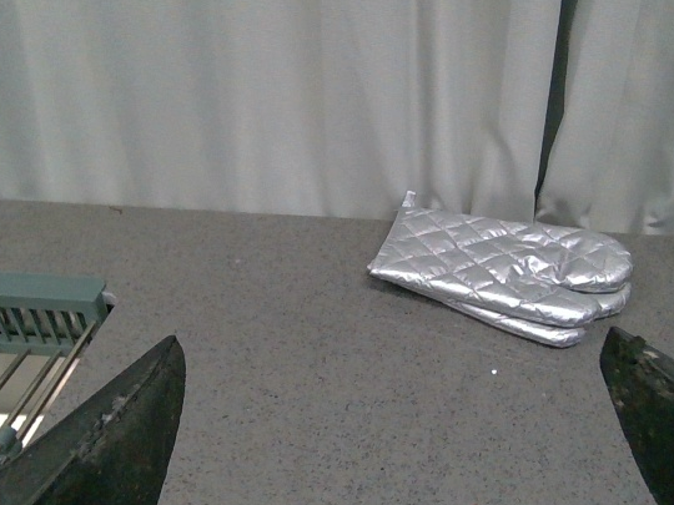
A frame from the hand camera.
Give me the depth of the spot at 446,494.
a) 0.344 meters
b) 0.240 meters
a
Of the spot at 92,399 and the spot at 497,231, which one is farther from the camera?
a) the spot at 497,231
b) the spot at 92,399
a
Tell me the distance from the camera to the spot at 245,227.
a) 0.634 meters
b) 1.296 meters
a
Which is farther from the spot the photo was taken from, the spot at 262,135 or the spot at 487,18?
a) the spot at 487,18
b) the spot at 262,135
b
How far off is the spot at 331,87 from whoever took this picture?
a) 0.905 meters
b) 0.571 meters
b
